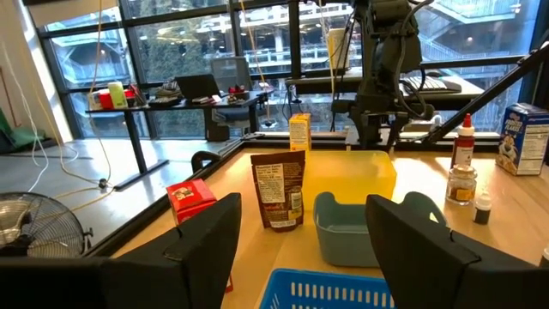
<question>Moving from the brown packet at (277, 167) to the red-capped bottle at (464, 142), does the horizontal pixel coordinate increase?</question>
<answer>yes</answer>
<question>If the brown packet at (277, 167) and the red-capped bottle at (464, 142) were packed into a tray keeping their left-to-right order from the photo, which end would the red-capped bottle at (464, 142) go in, right or left?</question>
<answer>right</answer>
